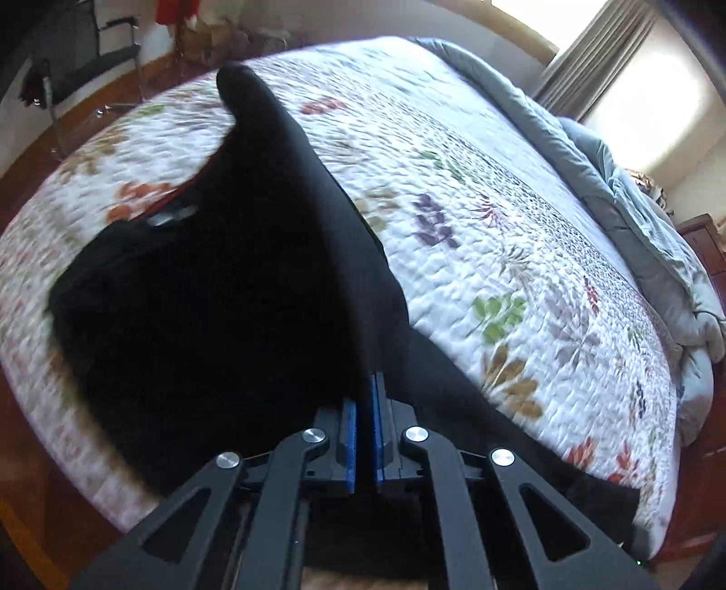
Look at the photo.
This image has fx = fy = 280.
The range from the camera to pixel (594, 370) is 312 mm.
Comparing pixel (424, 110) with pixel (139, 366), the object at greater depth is pixel (424, 110).
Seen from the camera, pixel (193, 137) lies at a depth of 249 mm.
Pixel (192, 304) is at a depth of 129 mm.
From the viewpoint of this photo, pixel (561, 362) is 291 mm away.
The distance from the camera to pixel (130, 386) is 116 mm.
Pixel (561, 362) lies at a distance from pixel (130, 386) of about 432 mm.
